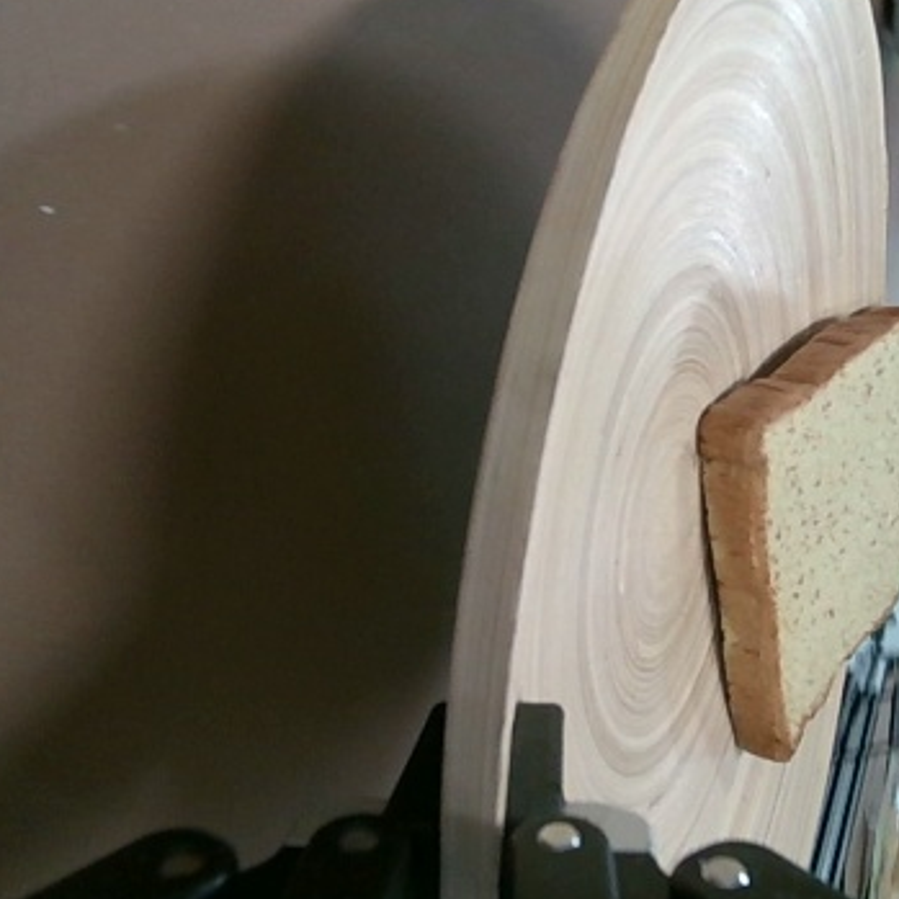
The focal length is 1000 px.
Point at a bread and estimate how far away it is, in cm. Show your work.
Position in the image: (828, 529)
Endpoints: (819, 325), (819, 712)
Size in the image = 712 - 325 = 387 px
True size ≈ 12.3 cm
Depth = focal length × true size / size in the image = 1000 × 12.3 / 387 = 31.8 cm
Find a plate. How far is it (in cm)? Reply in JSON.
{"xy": [622, 529], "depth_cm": 22.2}
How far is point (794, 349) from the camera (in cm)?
31.7
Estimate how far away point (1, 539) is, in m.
0.145
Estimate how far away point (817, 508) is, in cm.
29.5
